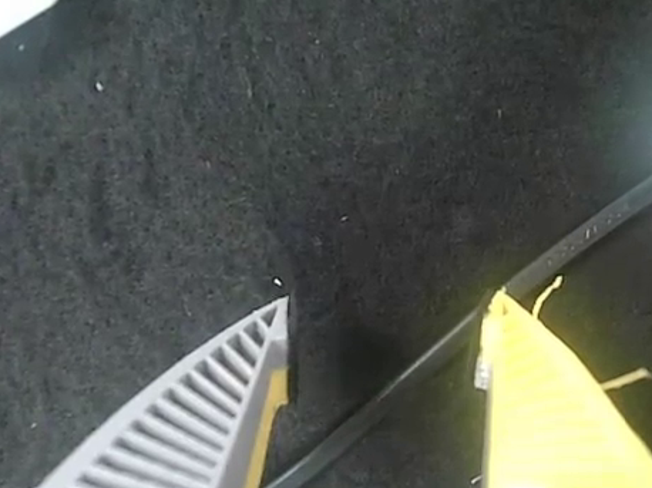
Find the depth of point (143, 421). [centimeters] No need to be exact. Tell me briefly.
Point (143, 421) lies at roughly 9 centimeters from the camera.
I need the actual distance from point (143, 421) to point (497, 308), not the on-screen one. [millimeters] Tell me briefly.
From point (143, 421) to point (497, 308) it is 64 millimeters.
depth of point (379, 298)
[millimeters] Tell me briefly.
Point (379, 298) sits 140 millimeters from the camera.
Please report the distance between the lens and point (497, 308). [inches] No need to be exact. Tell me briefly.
The depth of point (497, 308) is 5 inches.
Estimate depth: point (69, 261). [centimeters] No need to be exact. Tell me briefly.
The estimated depth of point (69, 261) from the camera is 14 centimeters.
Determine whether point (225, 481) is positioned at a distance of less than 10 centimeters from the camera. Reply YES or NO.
YES
